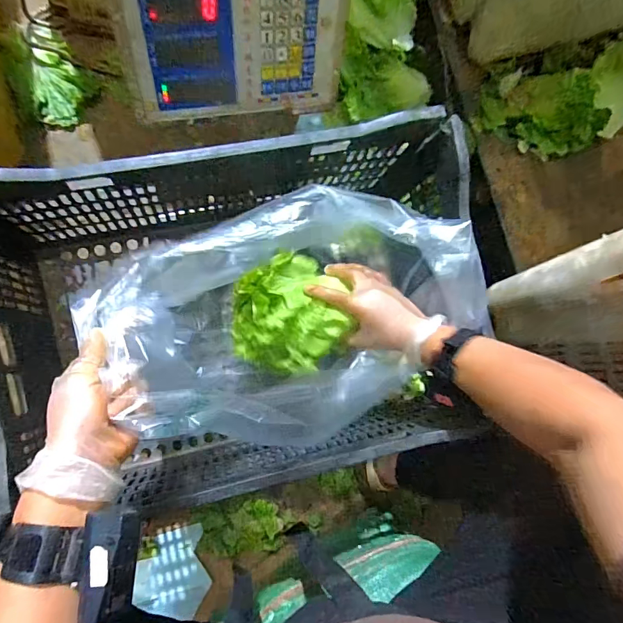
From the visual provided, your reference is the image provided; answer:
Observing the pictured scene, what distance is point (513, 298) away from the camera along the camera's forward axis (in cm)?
64.1

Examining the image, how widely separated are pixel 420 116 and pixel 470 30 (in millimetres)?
337

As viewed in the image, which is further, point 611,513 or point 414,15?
point 414,15

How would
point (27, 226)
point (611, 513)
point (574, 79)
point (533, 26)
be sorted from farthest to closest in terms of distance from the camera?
1. point (574, 79)
2. point (533, 26)
3. point (27, 226)
4. point (611, 513)

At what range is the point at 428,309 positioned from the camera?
0.56m

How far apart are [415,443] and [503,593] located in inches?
6.71

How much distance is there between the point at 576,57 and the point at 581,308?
50.3cm

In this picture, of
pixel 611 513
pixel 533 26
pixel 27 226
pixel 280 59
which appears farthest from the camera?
pixel 533 26

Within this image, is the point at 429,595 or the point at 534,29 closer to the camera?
the point at 429,595

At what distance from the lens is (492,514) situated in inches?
18.26

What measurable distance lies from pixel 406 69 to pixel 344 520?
85.3 centimetres

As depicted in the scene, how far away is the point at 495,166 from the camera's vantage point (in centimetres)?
76.9

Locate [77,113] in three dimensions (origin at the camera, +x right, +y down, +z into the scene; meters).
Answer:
(-0.419, -0.348, 0.735)

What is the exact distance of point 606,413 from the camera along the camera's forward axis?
1.085 feet

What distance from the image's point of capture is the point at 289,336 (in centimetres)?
48.9

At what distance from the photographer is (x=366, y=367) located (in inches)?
21.69

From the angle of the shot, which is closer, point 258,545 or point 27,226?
point 27,226

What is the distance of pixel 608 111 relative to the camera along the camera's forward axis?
2.400 feet

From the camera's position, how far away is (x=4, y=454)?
0.40m

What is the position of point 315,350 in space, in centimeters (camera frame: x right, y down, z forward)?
(0.2, 5.1, 51.3)

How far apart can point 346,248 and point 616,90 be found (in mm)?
523

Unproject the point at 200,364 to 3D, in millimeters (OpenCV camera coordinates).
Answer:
(-179, 85, 636)

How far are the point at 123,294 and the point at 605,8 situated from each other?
788 millimetres
